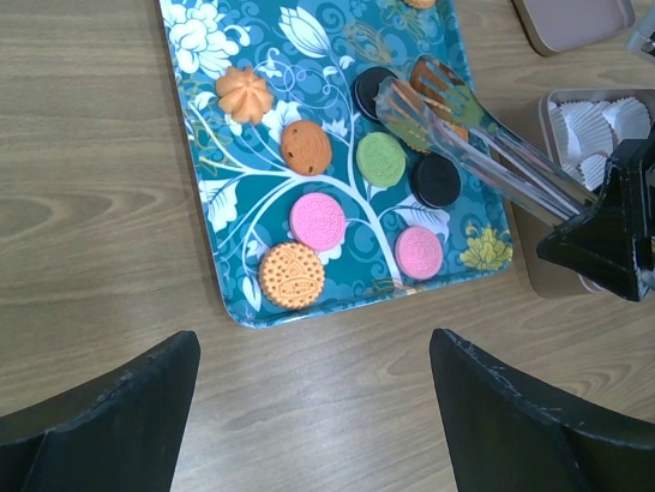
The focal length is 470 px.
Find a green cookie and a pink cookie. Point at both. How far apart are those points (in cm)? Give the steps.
Green cookie: at (379, 153), depth ≈ 38.4 cm
Pink cookie: at (318, 221), depth ≈ 35.5 cm
Gap across the image ≈ 7.8 cm
Depth gap = 38.4 − 35.5 = 2.9 cm
Total distance = √(gap across the image² + depth gap²) = √(7.8² + 2.9²) = 8.3 cm
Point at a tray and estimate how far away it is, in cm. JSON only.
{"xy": [310, 45], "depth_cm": 37.7}
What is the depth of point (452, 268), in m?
0.407
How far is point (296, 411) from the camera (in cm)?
33.7
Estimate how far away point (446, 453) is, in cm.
38.4
